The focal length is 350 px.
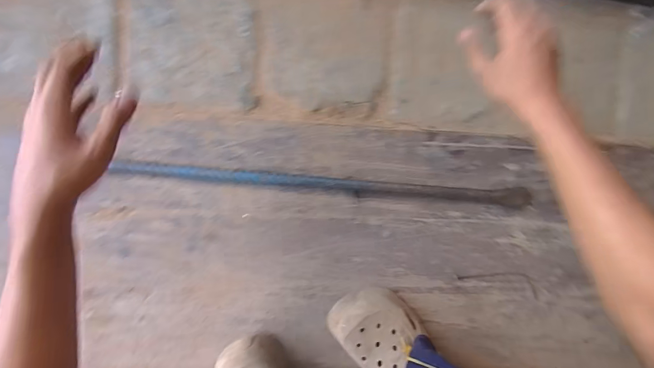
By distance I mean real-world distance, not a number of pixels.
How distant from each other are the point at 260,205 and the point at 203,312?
0.201m

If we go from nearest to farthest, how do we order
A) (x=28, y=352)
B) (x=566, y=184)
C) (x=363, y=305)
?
(x=28, y=352)
(x=566, y=184)
(x=363, y=305)

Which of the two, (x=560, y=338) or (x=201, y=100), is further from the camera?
(x=560, y=338)

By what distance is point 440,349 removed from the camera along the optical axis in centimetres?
61.6

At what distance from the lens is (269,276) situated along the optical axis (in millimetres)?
574

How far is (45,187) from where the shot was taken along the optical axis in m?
0.276

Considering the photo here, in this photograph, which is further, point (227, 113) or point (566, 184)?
point (227, 113)

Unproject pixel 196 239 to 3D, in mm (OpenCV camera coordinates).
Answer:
(-208, 88, 557)

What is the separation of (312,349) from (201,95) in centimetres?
44.6

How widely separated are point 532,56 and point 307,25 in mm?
322

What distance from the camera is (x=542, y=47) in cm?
35.4

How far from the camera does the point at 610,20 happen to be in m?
0.574

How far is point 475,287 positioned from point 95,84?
625mm

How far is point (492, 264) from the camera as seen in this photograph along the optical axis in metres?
0.608

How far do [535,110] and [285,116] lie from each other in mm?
339

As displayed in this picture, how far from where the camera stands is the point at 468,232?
594 millimetres

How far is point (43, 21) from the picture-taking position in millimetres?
503

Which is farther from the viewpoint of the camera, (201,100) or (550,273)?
(550,273)

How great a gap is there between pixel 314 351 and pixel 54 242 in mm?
428

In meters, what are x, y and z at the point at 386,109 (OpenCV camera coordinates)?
(0.096, -0.120, 0.564)

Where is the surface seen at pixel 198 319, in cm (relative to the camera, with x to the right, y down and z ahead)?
(-21.0, 22.2, 57.2)

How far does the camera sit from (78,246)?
1.754 ft

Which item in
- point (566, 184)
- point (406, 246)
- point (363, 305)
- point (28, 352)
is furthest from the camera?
point (406, 246)
